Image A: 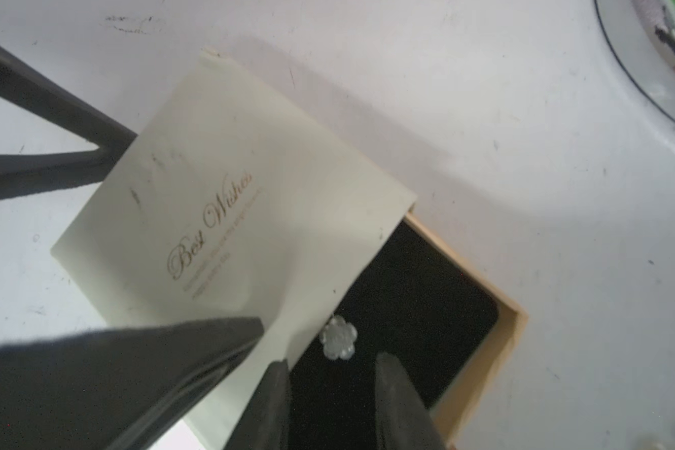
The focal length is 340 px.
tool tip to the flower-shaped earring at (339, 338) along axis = 2.3 cm
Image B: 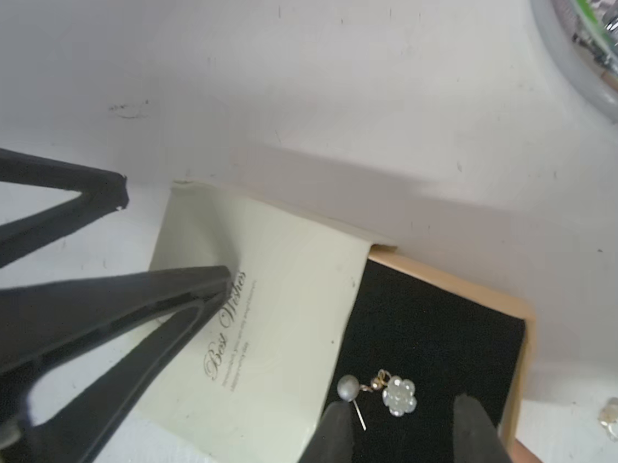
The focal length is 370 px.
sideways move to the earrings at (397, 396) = right: 0.7 cm
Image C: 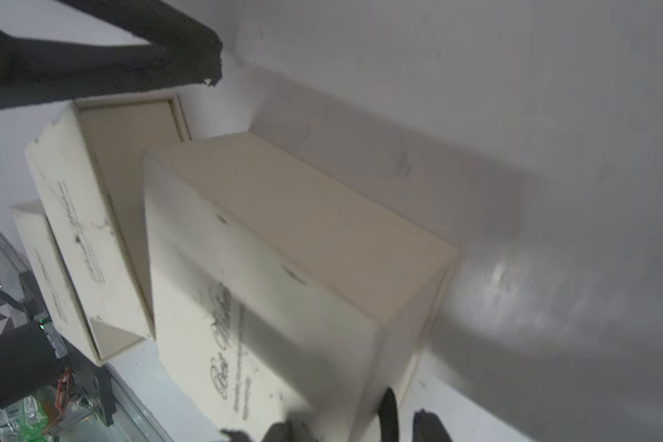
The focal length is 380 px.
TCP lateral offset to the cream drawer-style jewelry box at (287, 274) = left: 1.0 cm
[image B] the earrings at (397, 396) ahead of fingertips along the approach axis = 2.0 cm
